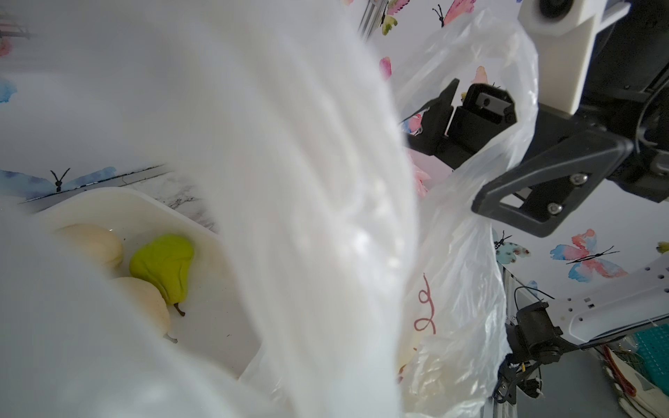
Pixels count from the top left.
**Question:** What is the depth value of pixel (605, 203)? A rough figure will do.
**Answer:** around 571 mm

**Question:** Pixel (531, 49) to pixel (567, 13), how far? A rough figure will do.
**Answer:** around 27 mm

**Question:** Check: pixel (531, 49) nearer than 170 mm to camera? (Y/N)
**Answer:** Y

**Question:** what depth is pixel (172, 268) at
A rough figure will do.
**Answer:** around 315 mm

**Question:** Please compare pixel (139, 286) and pixel (567, 13) and say which is nearer to the camera.
**Answer:** pixel (567, 13)

